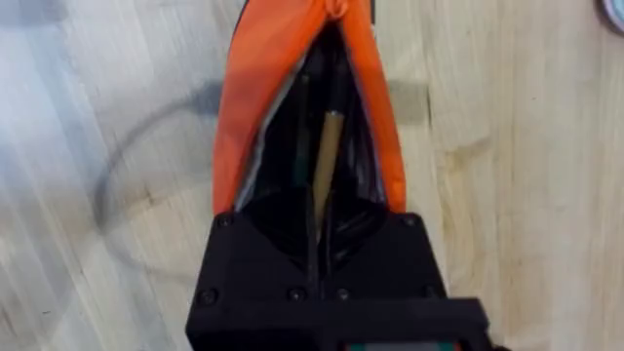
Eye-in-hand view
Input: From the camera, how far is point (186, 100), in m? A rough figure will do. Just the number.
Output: 0.24
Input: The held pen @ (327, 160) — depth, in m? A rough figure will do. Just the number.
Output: 0.18
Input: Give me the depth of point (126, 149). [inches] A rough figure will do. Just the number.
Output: 10
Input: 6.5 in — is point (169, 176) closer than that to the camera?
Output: no
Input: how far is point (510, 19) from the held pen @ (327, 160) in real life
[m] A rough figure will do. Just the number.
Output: 0.18
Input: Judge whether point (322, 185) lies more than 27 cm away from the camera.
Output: no
